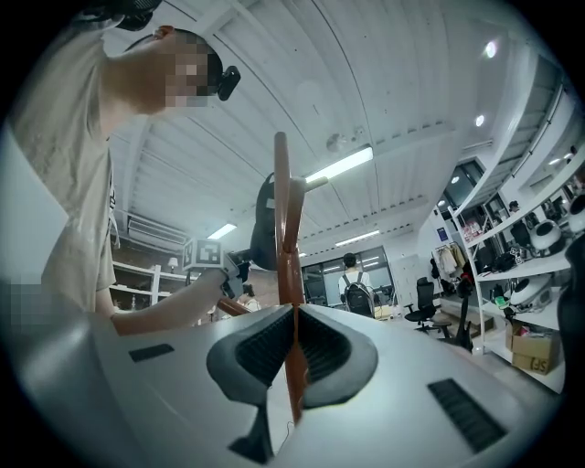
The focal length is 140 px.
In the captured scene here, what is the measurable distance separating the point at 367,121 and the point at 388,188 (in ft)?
4.89

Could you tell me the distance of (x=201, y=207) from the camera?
87.17 inches

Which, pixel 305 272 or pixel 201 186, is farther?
pixel 305 272

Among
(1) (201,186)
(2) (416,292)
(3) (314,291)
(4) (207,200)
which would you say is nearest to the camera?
(1) (201,186)

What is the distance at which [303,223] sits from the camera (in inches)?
126.14

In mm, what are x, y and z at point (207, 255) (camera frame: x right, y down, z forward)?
(-182, 38, 255)

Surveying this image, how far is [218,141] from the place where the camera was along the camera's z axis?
1.24m

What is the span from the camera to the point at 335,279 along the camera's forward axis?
526.7 centimetres

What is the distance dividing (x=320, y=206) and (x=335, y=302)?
4.10 meters

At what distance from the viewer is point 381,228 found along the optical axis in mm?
3992

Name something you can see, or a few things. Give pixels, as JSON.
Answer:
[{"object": "pole", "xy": [282, 229]}]

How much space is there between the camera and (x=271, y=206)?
43.3 centimetres

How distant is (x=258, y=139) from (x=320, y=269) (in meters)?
5.21

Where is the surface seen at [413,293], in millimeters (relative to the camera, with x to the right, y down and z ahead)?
(3459, 1677, 3172)

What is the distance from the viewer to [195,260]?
23.4 centimetres

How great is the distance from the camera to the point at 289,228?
157mm

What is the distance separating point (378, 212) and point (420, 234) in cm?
235.6

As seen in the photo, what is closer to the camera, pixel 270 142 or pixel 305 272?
pixel 270 142
